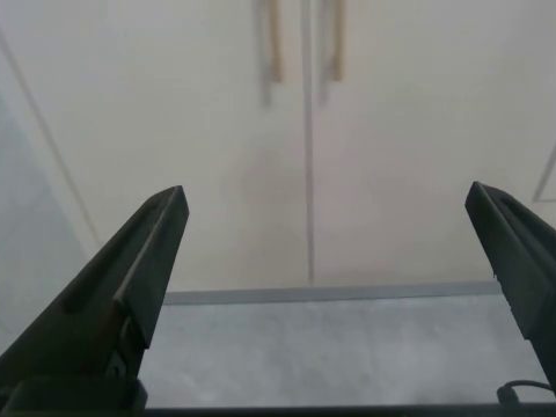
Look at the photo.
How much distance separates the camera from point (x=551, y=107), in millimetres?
The depth is 547 millimetres.
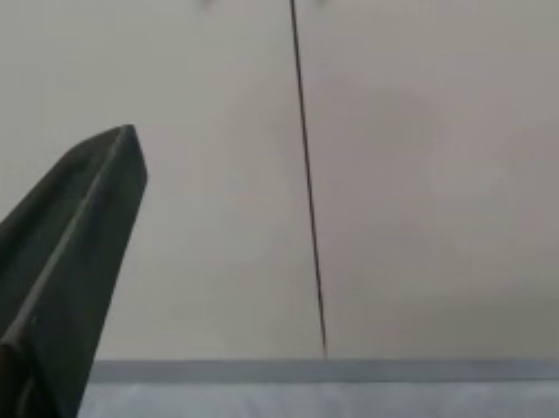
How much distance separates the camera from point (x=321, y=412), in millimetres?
The depth is 825 millimetres.
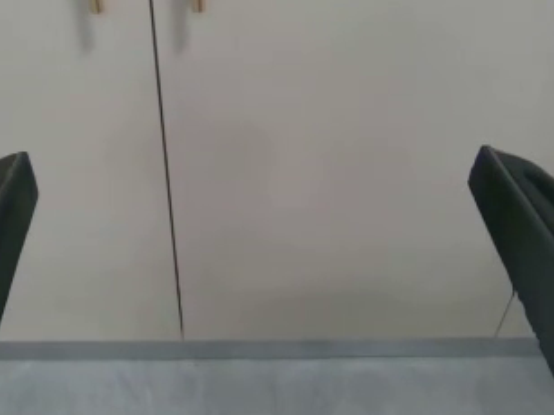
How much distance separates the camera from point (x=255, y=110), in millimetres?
The depth is 551 millimetres.
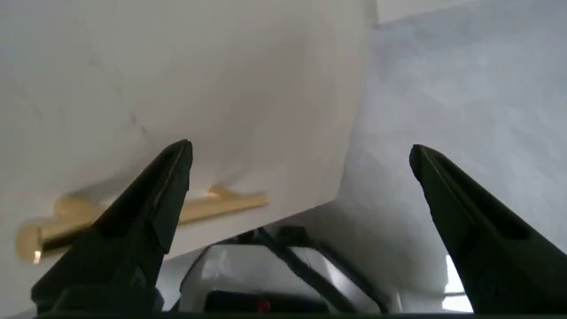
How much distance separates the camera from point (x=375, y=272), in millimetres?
The depth is 734 millimetres.
